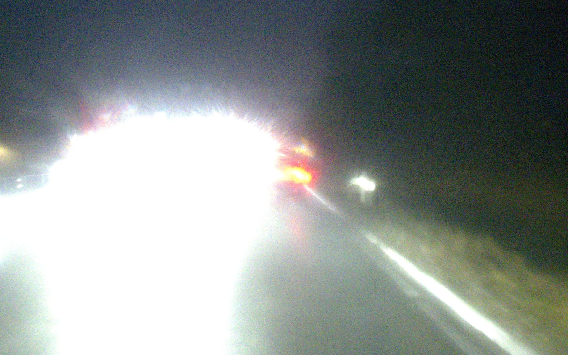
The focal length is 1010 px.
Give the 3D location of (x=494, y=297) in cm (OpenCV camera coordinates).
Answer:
(195, 112, 928)

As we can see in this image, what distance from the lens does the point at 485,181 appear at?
32.9 meters

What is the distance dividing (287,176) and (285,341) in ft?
67.9

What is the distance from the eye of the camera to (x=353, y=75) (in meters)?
57.8

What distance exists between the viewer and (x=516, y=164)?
2941 centimetres

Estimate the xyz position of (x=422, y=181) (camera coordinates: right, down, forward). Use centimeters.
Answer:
(563, 31, 4084)

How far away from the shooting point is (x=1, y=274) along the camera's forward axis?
40.9 feet

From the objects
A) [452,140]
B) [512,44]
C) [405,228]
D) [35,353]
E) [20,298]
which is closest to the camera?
[35,353]

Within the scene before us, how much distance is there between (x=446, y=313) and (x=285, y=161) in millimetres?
18985

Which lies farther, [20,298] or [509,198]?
[509,198]

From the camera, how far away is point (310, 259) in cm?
1389

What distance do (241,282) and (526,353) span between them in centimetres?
459

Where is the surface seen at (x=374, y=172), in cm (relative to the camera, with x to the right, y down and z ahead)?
(247, -2, 2710)

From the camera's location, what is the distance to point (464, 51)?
36.8 meters

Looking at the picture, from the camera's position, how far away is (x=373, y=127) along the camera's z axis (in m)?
68.5

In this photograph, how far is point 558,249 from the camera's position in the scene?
587 inches

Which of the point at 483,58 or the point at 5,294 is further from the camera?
the point at 483,58

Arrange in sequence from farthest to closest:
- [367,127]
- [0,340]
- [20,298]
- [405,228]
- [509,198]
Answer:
[367,127] > [509,198] > [405,228] > [20,298] > [0,340]

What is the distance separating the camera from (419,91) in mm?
54054

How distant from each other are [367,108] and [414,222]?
166 feet

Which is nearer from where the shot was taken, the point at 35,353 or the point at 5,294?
the point at 35,353

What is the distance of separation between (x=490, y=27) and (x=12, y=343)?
102 ft

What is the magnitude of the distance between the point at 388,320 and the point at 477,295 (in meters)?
1.12
